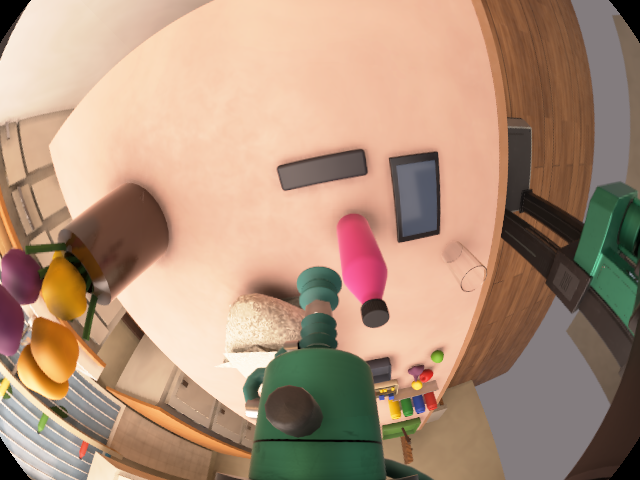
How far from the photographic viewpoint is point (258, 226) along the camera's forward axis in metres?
0.452

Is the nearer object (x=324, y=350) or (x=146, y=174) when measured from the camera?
(x=324, y=350)

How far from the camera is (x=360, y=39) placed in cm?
27.7

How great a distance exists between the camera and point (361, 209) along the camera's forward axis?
433 mm

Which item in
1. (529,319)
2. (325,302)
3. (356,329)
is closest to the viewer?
(325,302)

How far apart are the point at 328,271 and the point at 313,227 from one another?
0.339 meters

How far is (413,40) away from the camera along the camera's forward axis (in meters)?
0.269

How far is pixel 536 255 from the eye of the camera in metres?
0.570

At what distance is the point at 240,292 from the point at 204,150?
349 millimetres

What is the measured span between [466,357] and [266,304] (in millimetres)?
2868

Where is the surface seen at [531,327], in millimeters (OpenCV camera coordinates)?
(2919, 1208, 1982)

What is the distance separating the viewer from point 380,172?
1.302ft

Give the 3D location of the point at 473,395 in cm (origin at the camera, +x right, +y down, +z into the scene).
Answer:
(233.0, 236.1, 229.9)

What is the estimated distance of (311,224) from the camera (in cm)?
44.9

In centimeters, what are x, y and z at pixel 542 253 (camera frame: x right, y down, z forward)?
(80.3, 4.9, 53.5)

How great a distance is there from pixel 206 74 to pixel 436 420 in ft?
12.918

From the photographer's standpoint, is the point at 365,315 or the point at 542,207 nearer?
the point at 365,315

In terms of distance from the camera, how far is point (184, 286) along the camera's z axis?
53.9cm

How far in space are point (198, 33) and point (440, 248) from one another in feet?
2.259

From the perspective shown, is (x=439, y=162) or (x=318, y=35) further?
(x=439, y=162)

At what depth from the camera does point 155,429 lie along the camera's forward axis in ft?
4.866

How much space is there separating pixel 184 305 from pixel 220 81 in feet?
1.953

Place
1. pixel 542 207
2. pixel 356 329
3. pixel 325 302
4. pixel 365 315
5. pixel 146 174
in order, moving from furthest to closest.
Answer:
pixel 542 207 > pixel 356 329 > pixel 146 174 > pixel 365 315 > pixel 325 302
